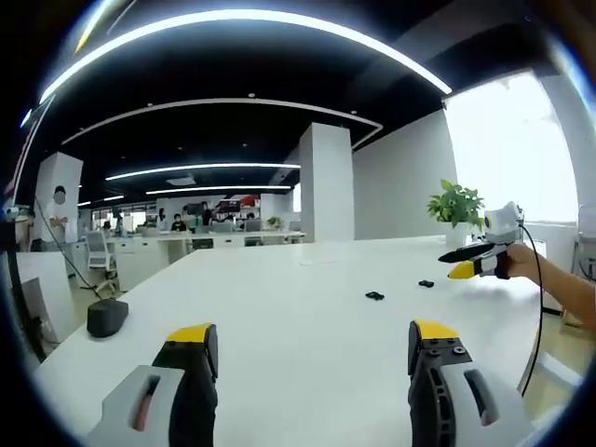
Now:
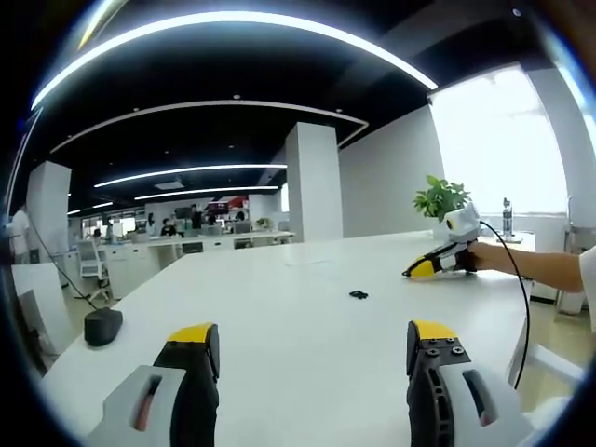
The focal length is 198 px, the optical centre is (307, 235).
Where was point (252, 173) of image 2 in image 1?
[265, 172]
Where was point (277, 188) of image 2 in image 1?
[290, 188]
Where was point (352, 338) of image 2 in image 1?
[371, 339]
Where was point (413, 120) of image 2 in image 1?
[427, 124]
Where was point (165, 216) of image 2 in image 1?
[176, 211]
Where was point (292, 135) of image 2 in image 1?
[307, 135]
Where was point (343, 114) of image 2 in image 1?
[357, 115]
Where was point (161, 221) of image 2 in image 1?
[172, 216]
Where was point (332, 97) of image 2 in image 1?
[347, 98]
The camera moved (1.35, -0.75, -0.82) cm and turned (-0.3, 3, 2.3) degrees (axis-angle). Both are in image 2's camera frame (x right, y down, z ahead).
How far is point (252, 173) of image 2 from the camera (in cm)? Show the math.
In image 1: (265, 172)
Lens distortion: small
Without the rotation = (265, 172) rotated by (0.3, -3, -2.3) degrees = (251, 172)
Shift in x = 251 - 252 = -1 px, too small to triangulate
Depth by eye: about 497.6 cm
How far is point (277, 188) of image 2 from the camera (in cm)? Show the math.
In image 1: (290, 188)
Lens distortion: small
Without the rotation = (290, 188) rotated by (0.3, -3, -2.3) degrees = (278, 188)
Shift in x = 278 - 277 = 1 px, too small to triangulate
Depth by eye: about 515.9 cm
